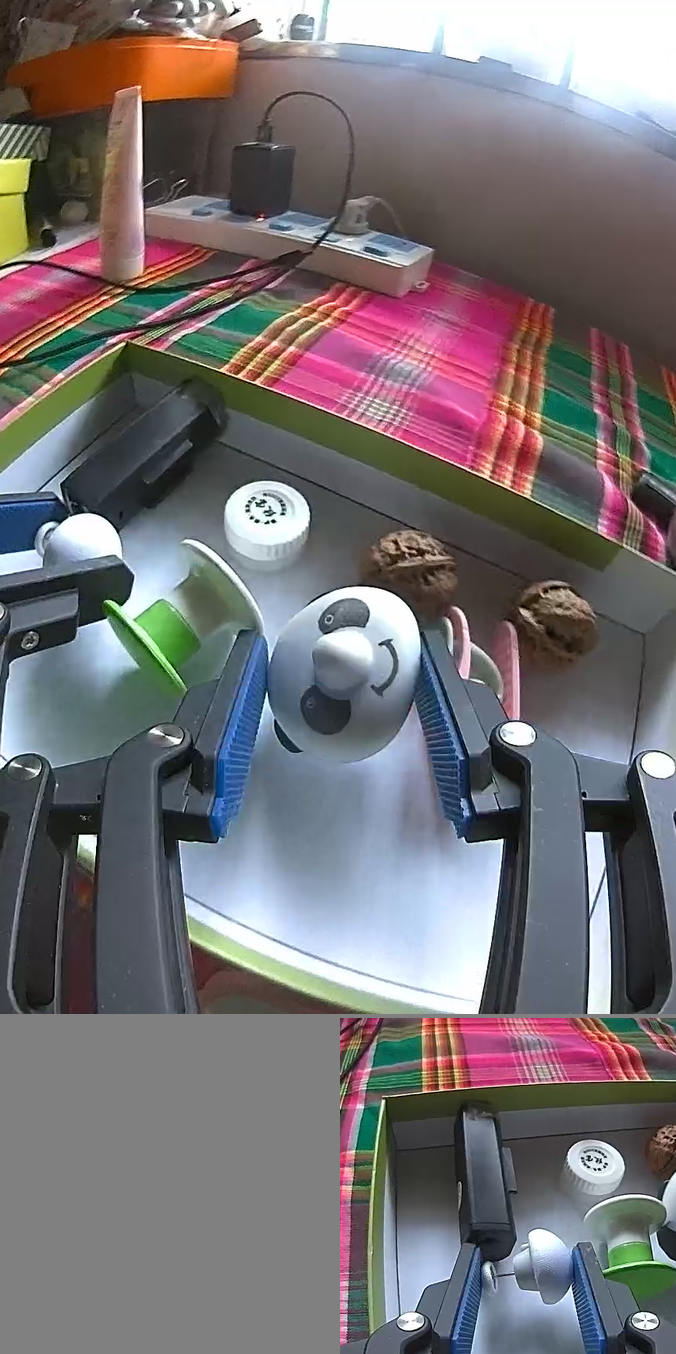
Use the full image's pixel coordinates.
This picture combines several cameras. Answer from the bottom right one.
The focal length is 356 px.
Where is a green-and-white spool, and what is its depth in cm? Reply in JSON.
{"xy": [632, 1240], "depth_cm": 12.4}
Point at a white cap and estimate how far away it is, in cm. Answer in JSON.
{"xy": [592, 1169], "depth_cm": 15.0}
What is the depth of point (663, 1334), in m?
0.071
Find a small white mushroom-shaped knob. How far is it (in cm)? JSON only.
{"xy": [548, 1266], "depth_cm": 10.5}
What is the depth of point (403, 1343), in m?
0.069
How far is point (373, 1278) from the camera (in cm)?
9.5
